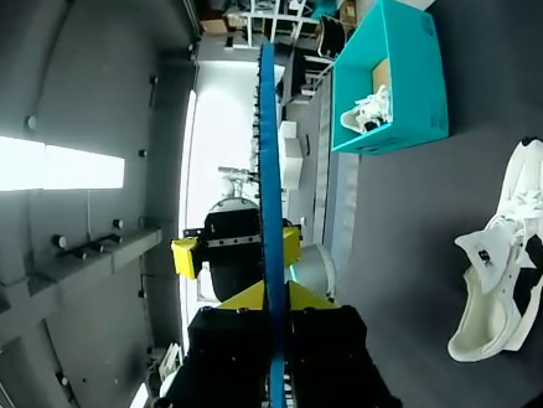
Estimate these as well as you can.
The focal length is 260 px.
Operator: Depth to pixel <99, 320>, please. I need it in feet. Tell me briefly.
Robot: Close to 10.1 feet.
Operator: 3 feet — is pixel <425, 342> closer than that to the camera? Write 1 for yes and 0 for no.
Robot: 1
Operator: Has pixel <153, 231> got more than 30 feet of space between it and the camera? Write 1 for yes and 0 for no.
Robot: 0
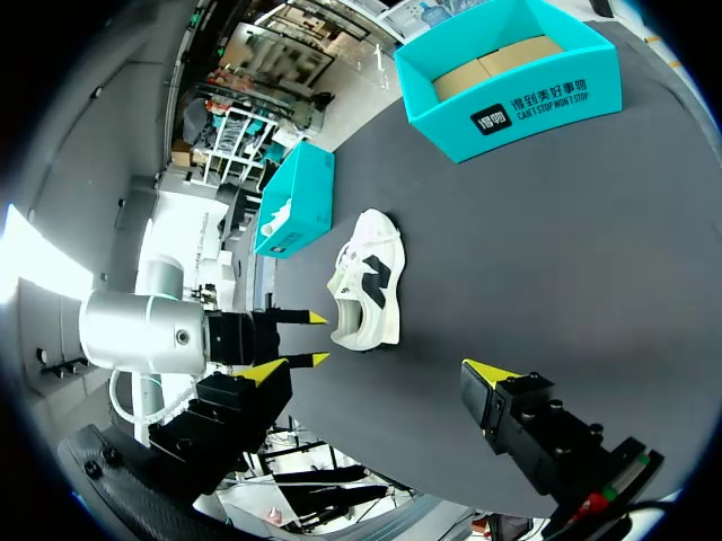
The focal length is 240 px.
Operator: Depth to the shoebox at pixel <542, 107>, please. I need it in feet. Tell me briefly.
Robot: Close to 0.7 feet.
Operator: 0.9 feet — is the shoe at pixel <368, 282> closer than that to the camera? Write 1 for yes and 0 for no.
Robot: 0
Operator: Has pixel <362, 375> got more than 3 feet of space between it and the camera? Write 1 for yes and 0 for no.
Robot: 0
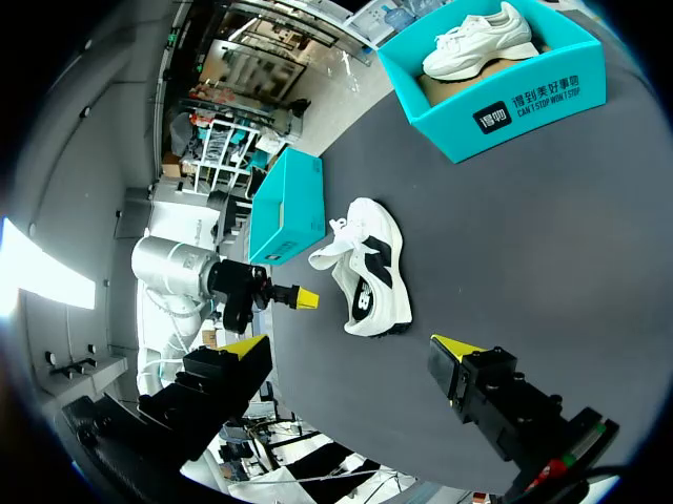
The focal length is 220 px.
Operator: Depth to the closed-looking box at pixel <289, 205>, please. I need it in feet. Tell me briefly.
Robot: Close to 1.9 feet.
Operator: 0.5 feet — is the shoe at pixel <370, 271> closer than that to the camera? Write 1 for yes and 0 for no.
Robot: 0
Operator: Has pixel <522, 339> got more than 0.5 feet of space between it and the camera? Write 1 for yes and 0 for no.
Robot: 1
